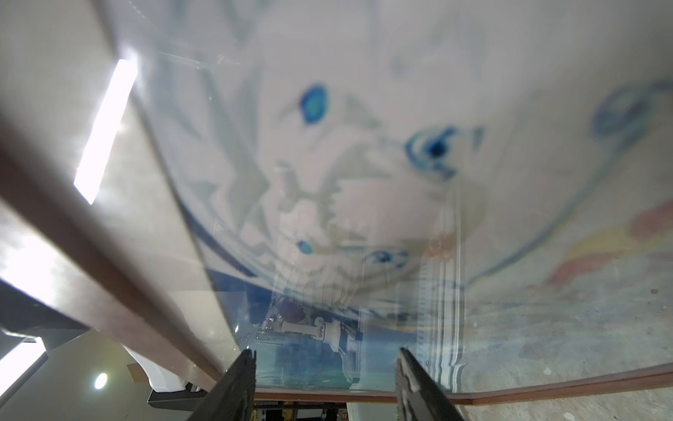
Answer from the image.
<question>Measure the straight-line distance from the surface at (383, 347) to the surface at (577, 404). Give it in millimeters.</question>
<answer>196</answer>
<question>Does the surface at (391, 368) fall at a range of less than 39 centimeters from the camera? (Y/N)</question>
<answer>Y.</answer>
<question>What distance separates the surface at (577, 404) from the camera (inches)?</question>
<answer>8.4</answer>
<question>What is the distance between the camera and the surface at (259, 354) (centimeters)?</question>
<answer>20.1</answer>
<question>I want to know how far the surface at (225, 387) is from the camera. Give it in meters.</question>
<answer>0.072</answer>
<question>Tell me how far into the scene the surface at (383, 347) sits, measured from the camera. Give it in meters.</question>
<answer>0.185</answer>
